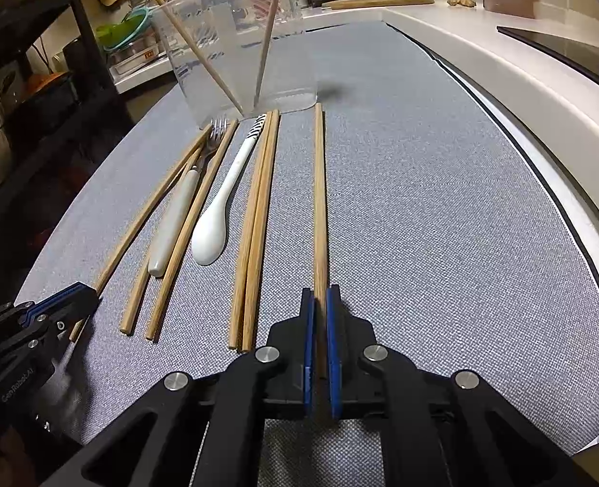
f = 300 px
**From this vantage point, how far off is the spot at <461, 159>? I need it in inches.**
Depth: 6.7 inches.

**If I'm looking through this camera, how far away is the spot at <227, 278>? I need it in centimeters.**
The camera is 15.5 centimeters from the spot at <227, 278>.

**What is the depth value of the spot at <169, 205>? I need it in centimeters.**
Roughly 20.1 centimeters.

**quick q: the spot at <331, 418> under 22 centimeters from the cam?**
yes

